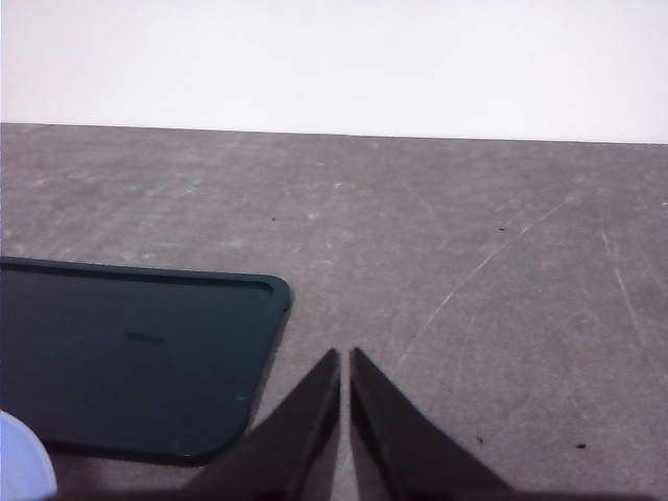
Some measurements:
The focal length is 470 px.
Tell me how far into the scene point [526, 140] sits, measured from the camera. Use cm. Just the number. 71.1
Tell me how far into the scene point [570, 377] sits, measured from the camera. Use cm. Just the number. 29.8
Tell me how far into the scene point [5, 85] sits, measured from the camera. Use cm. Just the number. 74.1
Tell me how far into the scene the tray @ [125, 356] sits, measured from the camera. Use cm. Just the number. 30.2
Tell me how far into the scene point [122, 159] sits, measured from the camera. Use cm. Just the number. 62.8
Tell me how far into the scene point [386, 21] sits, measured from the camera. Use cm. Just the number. 64.7
